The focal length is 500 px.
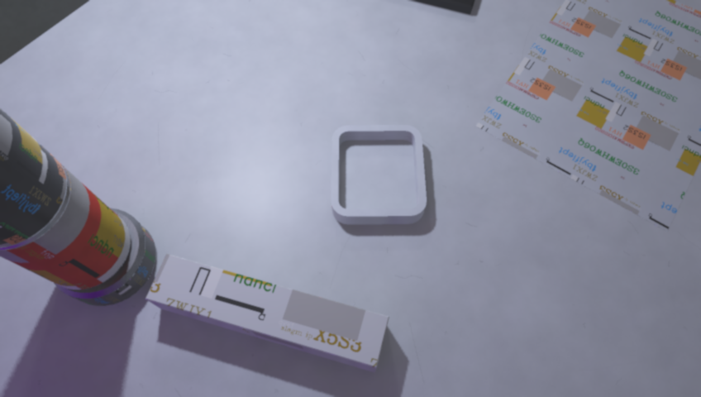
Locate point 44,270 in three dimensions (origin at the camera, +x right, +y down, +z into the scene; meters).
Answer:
(-0.227, 0.053, 0.368)

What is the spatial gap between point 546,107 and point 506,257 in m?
0.182

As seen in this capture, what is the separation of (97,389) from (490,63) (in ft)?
1.679

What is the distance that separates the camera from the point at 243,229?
0.483 m

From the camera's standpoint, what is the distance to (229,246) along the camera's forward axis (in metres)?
0.476

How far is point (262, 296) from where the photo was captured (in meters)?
0.417

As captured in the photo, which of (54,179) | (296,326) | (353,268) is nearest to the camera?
(54,179)

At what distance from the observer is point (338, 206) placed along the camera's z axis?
0.470 m

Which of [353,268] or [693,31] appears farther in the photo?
[693,31]

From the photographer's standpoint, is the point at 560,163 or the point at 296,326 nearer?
the point at 296,326

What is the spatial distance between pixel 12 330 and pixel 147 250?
0.139 metres

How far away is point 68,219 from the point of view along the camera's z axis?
34.5cm

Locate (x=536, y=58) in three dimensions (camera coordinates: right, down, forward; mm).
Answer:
(212, -160, 568)

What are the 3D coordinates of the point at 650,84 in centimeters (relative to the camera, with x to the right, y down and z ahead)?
(33.4, -12.6, 55.1)

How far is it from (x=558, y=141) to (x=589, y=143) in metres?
0.032

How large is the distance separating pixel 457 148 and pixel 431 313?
0.177m

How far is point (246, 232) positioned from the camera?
1.579 feet

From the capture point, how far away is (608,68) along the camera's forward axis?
0.561 metres

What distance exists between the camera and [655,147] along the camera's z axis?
1.695 feet

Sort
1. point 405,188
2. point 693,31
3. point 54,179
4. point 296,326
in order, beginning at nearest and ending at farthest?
point 54,179 → point 296,326 → point 405,188 → point 693,31

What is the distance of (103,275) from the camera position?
1.355 feet

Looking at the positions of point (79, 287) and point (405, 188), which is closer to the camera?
point (79, 287)

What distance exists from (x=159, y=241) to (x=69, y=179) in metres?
0.142
